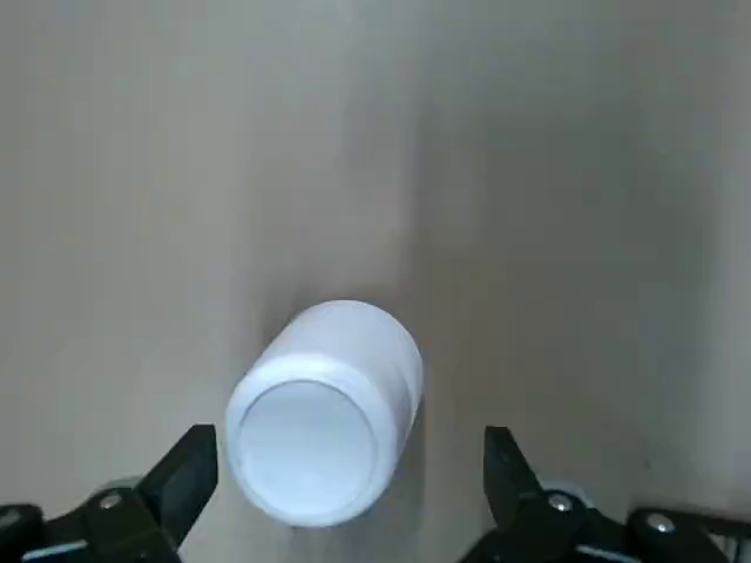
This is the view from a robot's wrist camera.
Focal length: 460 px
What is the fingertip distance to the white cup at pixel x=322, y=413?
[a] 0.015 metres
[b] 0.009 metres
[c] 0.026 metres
[c]
